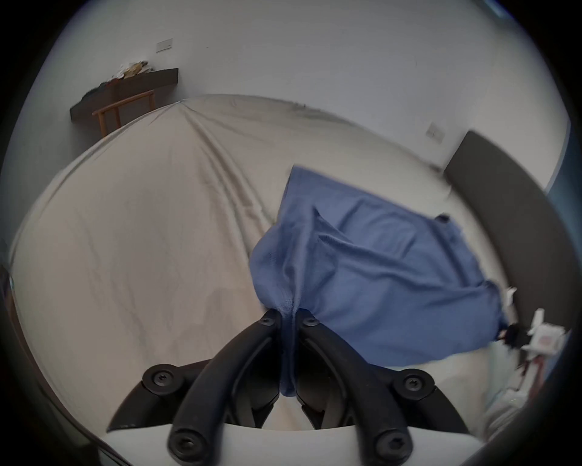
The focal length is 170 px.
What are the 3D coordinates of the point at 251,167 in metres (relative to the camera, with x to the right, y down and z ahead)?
(-0.083, -0.137, 0.336)

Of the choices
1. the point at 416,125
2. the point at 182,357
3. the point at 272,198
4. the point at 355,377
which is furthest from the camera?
the point at 416,125

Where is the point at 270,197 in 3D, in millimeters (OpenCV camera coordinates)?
(-35, -62, 288)

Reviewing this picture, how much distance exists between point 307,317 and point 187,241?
0.603 ft

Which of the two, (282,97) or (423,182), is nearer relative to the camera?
(423,182)

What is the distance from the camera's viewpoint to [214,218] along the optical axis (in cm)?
23.0

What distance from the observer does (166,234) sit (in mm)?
195

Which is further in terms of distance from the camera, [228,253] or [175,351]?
[228,253]

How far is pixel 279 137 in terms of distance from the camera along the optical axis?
0.49m

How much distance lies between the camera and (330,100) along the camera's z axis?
2.946 ft

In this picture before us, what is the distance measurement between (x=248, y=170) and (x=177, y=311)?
282 millimetres

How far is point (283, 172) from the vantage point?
13.87 inches

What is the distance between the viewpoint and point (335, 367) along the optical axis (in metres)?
0.05

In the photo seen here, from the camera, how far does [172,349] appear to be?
4.69 inches

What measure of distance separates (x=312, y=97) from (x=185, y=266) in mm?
1215

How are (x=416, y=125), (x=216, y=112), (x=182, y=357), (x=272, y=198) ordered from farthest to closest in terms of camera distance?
(x=416, y=125) > (x=216, y=112) > (x=272, y=198) > (x=182, y=357)

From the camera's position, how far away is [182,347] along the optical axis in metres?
0.12

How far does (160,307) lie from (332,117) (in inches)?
50.24

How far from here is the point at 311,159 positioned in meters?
0.43

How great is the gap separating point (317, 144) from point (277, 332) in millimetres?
571

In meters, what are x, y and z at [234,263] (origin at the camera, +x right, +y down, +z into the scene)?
(-0.068, 0.035, 0.196)

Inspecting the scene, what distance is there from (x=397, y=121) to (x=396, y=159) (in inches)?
17.98

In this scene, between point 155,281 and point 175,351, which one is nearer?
point 175,351
